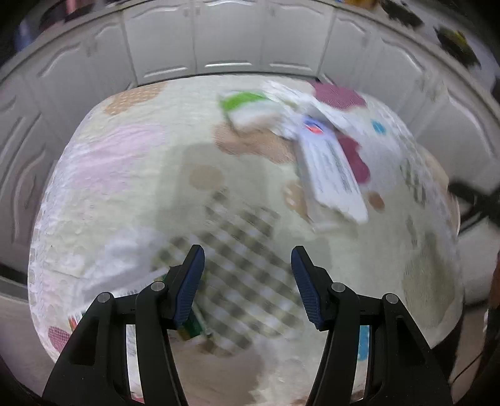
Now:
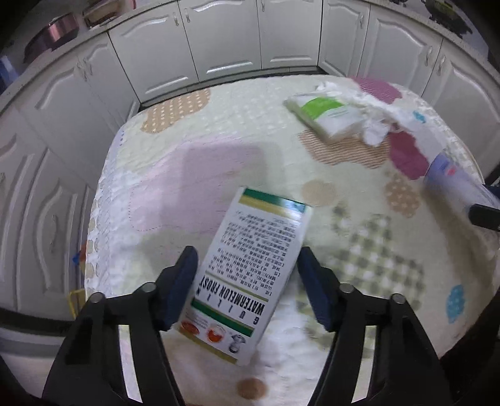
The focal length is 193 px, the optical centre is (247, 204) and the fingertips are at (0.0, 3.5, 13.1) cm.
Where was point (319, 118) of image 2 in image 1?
[232, 110]
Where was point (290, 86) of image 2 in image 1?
[235, 83]
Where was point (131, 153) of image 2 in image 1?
[91, 129]
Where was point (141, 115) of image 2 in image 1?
[110, 98]
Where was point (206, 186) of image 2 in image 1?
[125, 161]
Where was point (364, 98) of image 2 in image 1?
[301, 97]
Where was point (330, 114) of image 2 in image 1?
[244, 107]
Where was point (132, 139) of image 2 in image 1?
[95, 118]
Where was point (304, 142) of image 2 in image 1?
[216, 132]
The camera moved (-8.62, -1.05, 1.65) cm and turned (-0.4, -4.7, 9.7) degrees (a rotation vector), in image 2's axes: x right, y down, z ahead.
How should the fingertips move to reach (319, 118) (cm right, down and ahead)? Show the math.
Match in image 1: (232, 110)
Lens distortion: too large to triangulate
Depth by eye ≈ 17.0 cm
Right of the camera ≈ 7.1 cm
Down from the camera ≈ -8.6 cm
From the fingertips = (right, down, depth) − fingertips = (7.1, -8.6, 17.0) − (0.0, 3.5, 13.1) = (7.1, -12.1, 3.9) cm
Would closing now pinch that exact spot? no
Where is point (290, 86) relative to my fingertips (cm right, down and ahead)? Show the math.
Match in image 1: (235, 83)
Lens distortion: too large to triangulate
Depth by eye ≈ 23.0 cm
Right of the camera ≈ 6.0 cm
Down from the camera ≈ -16.6 cm
From the fingertips = (right, down, depth) − fingertips = (6.0, -16.6, 23.0) − (0.0, 3.5, 13.1) = (6.0, -20.1, 9.9) cm
Would closing now pinch that exact spot? no
